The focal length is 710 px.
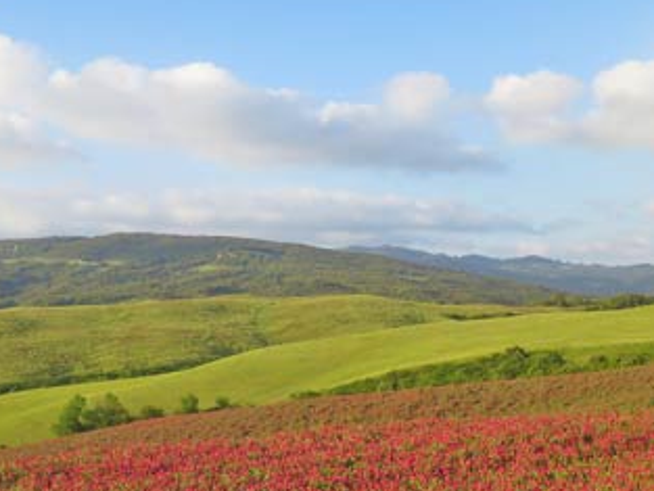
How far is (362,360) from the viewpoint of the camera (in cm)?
6642

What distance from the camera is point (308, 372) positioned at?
63.5 m

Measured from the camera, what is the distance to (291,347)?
244ft

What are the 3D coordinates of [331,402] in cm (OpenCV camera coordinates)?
(15, 704, 3144)

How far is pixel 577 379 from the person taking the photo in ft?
103

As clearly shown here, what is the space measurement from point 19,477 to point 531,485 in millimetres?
13129

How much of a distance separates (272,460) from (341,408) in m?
11.4

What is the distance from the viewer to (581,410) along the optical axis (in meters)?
23.1

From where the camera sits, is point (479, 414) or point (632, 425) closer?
point (632, 425)

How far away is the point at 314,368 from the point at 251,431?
3885 cm

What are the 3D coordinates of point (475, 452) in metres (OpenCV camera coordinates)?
(3.43, 4.85, 16.58)

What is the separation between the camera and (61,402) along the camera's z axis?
197 ft

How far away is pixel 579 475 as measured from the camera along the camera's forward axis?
45.5ft

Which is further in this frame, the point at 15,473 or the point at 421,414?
the point at 421,414

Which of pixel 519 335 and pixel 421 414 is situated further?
pixel 519 335

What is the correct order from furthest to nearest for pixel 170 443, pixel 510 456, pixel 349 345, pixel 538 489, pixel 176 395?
pixel 349 345 → pixel 176 395 → pixel 170 443 → pixel 510 456 → pixel 538 489

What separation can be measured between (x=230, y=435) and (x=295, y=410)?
16.9 ft

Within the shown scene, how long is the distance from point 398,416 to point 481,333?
44.7 meters

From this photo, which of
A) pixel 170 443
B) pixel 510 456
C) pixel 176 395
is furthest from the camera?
pixel 176 395

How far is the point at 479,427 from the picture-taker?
1950 cm

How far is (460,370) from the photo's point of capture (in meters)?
46.6

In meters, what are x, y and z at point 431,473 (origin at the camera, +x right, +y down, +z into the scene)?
(2.27, 5.02, 15.50)

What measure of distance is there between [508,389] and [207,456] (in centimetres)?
1578
